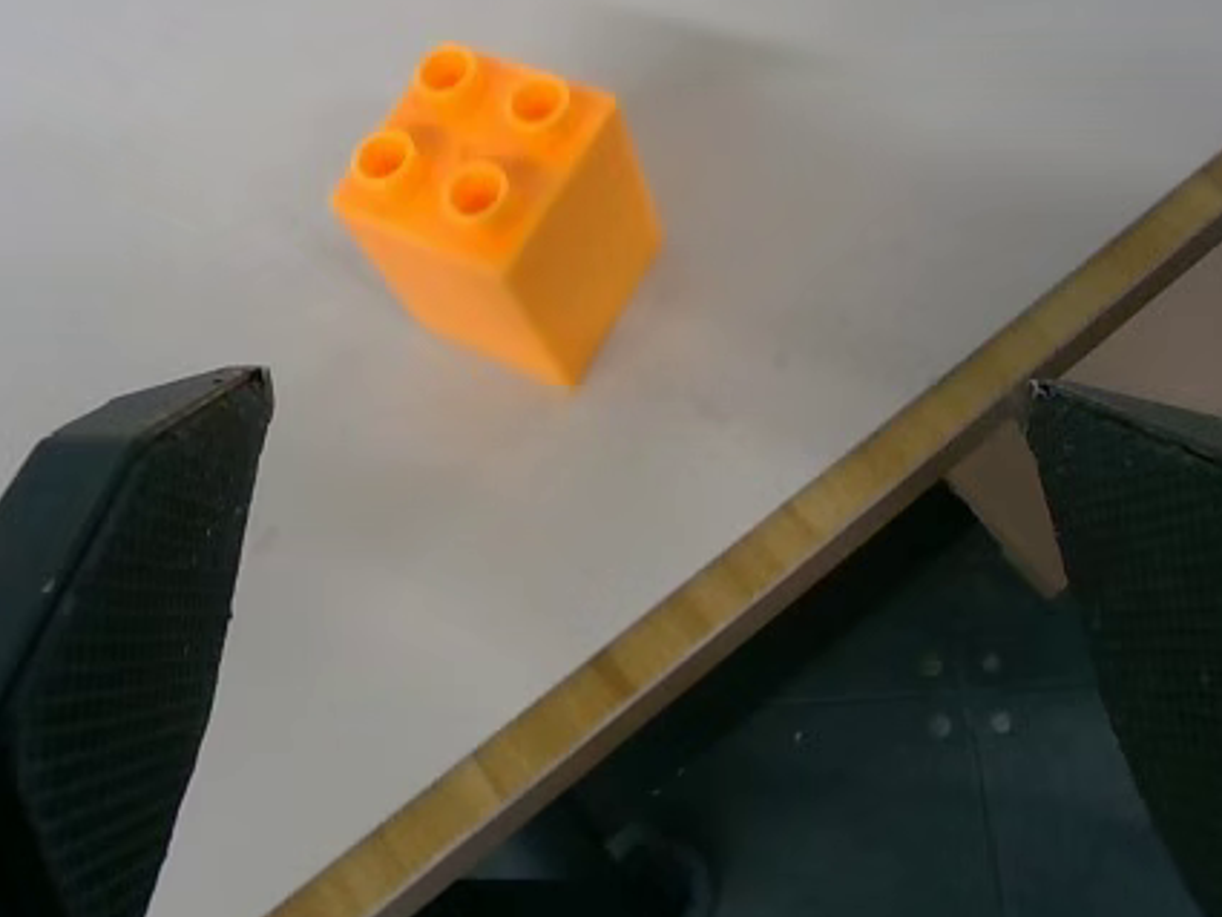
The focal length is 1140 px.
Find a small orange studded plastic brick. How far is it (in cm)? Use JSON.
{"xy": [495, 196], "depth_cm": 16.3}
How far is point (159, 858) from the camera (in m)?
0.07
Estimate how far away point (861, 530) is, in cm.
17.0
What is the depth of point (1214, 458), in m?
0.08
